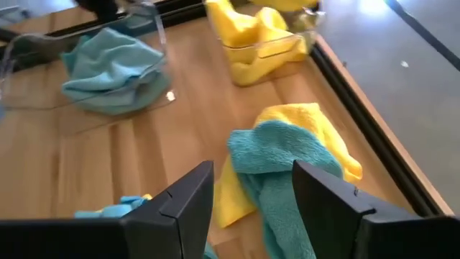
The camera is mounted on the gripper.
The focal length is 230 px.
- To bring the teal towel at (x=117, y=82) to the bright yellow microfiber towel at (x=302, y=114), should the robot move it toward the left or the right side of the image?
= right
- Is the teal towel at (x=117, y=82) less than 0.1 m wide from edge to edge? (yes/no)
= no
